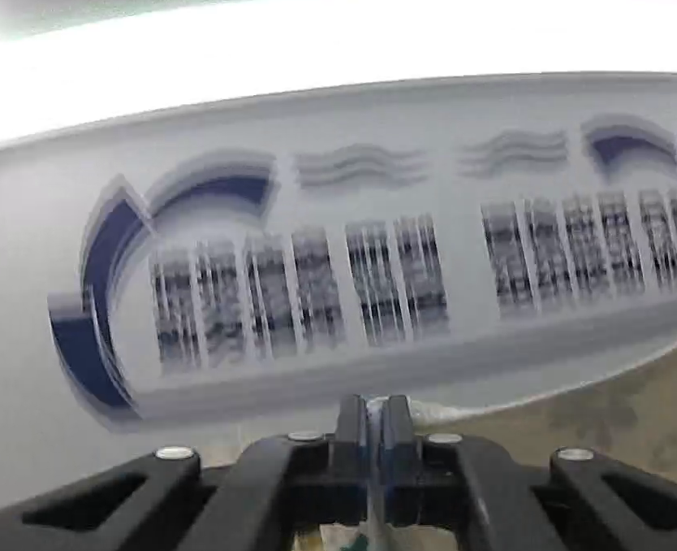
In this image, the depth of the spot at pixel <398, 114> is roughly 298.8 cm.
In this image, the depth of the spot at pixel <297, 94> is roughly 298.5 cm.
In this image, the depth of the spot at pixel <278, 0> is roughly 251.5 cm.
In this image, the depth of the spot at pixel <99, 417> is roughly 258.5 cm.
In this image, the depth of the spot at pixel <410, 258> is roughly 282.4 cm.
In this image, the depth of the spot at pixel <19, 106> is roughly 278.3 cm.
